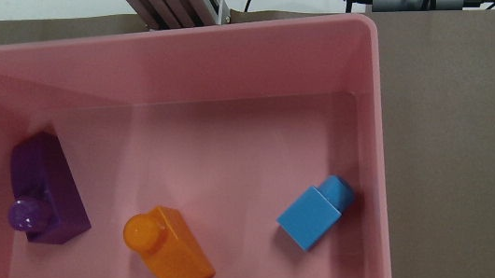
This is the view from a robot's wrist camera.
**Tell me the actual length of the purple block seen at (46,210). Roughly is fine.**
Approximately 4 inches

**Measure how far the purple block seen at (46,210) and the box seen at (210,122) are from each other. Roughly is fine.**
Approximately 6 inches

**I'm trying to tell which is farther from the camera, the box or the orange block seen at (158,234).**
The box

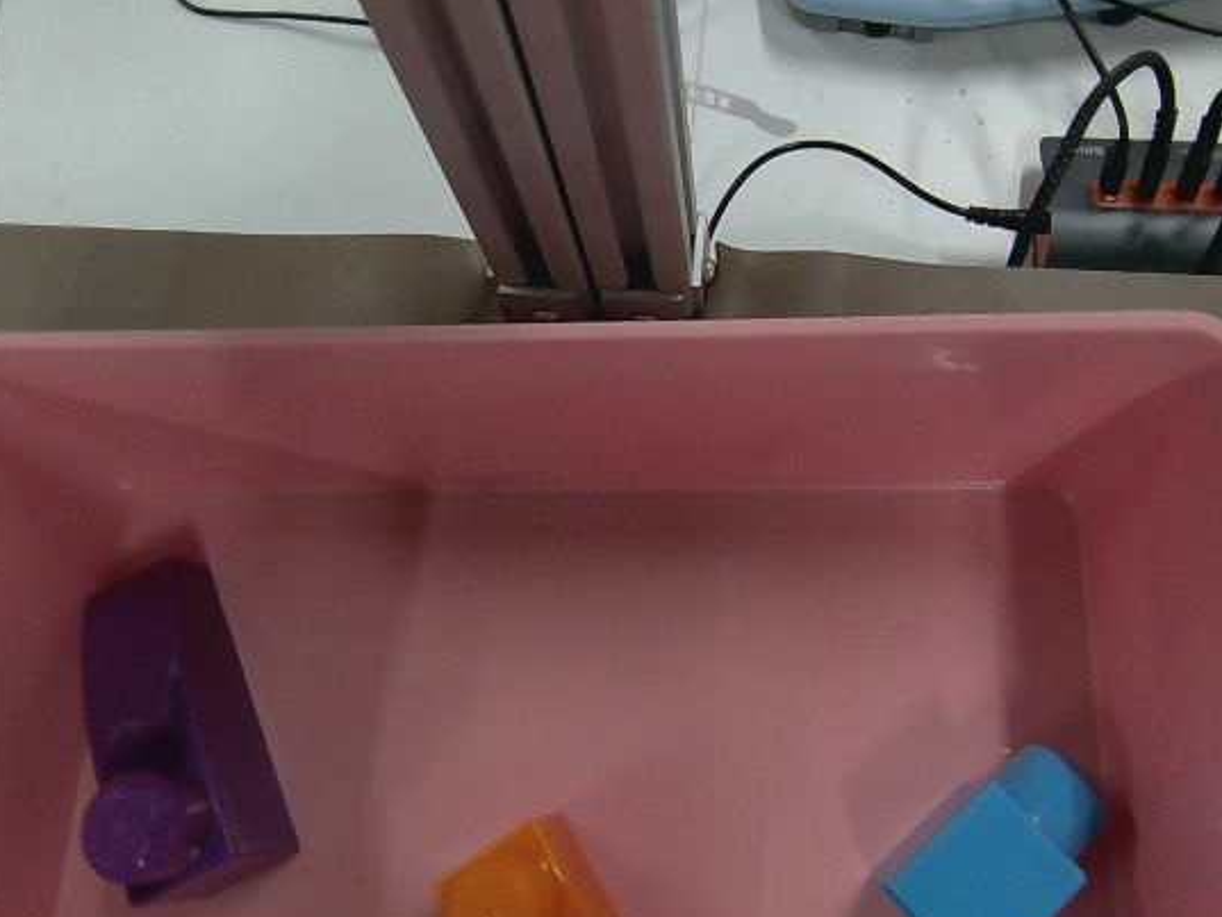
**Measure how far the purple block seen at (190,811) and the box seen at (729,592) are from each other. Roughly is fine.**
Approximately 6 inches

**I'm trying to tell which is farther from the camera, the box or the orange block seen at (529,913).**
The box

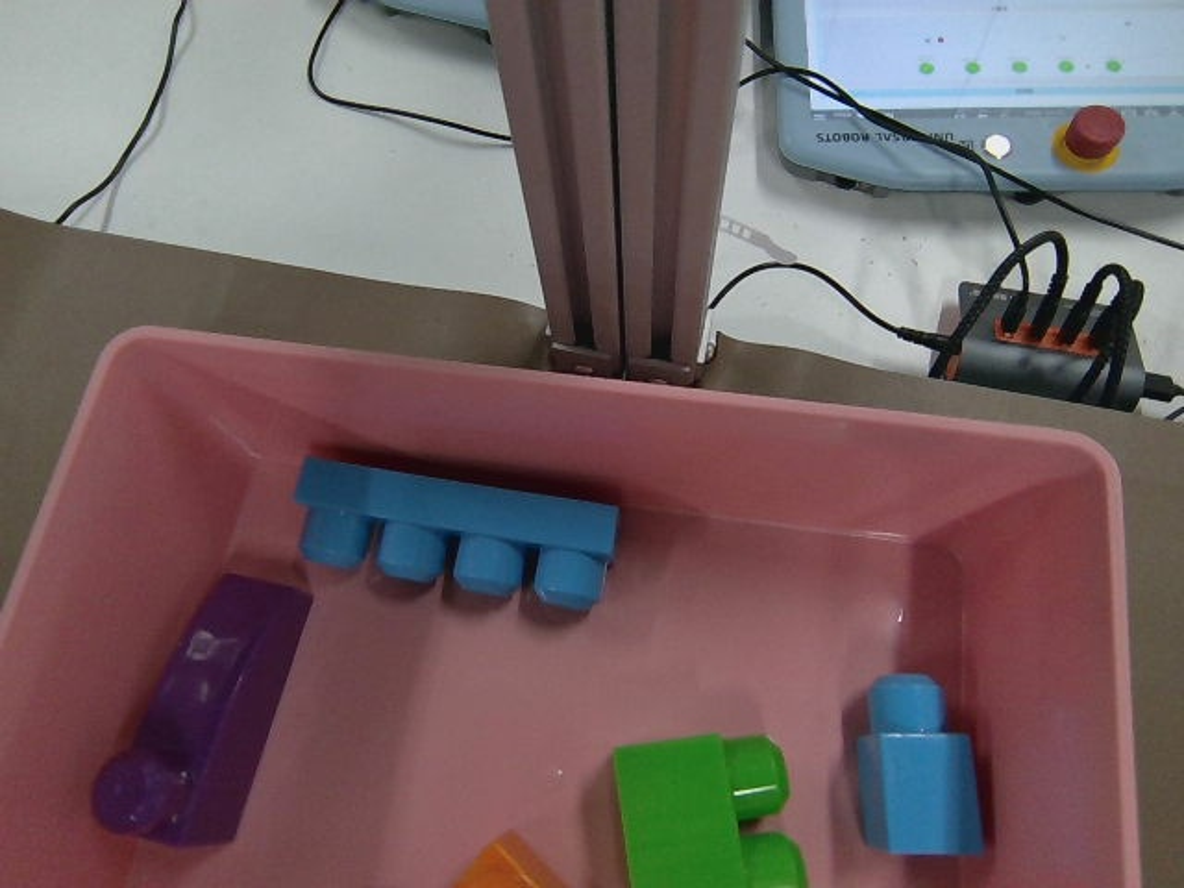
**Measure how far the box seen at (811,550) and the purple block seen at (174,790) are from each other. Roughly is fine.**
Approximately 10 inches

**I'm trying to tell which is farther from the camera, the purple block or the box.**
The box

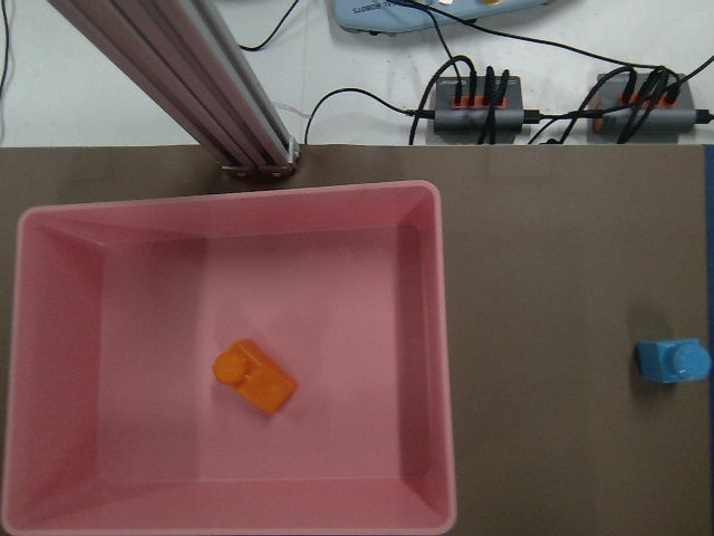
**Measure how far the box seen at (129,443) and the orange block seen at (247,369) are from each other. Roughly is fine.**
Approximately 6 inches

